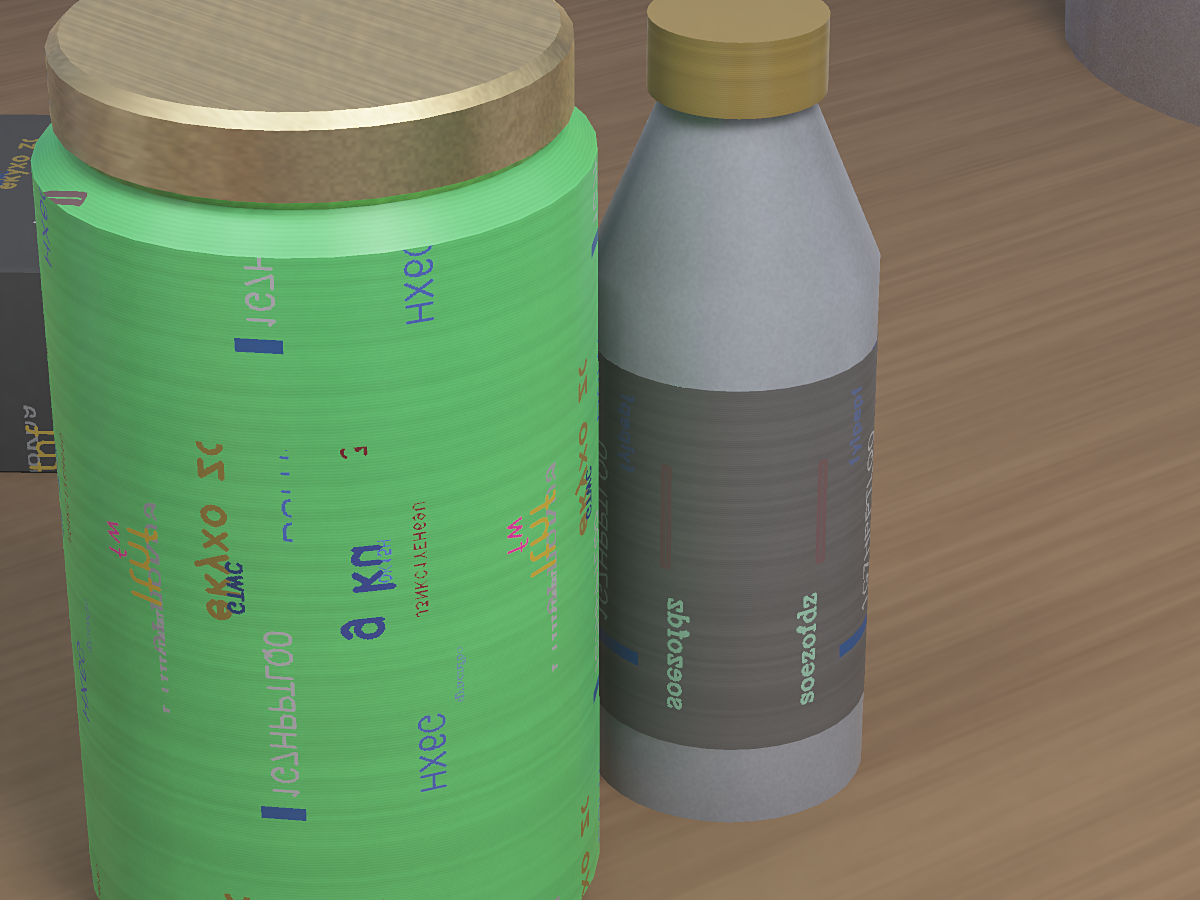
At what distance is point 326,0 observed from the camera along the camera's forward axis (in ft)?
1.68

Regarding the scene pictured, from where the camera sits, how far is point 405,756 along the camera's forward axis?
51.2 cm

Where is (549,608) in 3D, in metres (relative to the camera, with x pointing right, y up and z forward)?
(-0.008, -0.025, 0.519)

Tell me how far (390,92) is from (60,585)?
21.8 cm

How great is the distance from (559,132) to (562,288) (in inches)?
0.92

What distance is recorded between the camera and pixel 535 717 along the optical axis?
20.65 inches

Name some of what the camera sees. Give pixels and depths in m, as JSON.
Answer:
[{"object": "jar", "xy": [327, 444], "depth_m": 0.486}]

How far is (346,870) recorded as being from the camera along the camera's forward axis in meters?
0.52

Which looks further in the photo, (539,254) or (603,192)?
(603,192)

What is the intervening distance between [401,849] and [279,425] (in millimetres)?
76

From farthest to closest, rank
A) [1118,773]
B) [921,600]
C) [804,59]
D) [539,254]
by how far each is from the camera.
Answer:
1. [921,600]
2. [1118,773]
3. [804,59]
4. [539,254]

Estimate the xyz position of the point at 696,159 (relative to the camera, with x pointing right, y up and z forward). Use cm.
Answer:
(1.6, 4.7, 54.1)

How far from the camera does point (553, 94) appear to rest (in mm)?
491

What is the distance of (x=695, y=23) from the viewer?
53.9 cm

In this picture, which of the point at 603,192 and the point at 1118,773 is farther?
the point at 603,192

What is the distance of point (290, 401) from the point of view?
0.48 metres

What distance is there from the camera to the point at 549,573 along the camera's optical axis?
516 mm

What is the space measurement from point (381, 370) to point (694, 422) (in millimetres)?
84
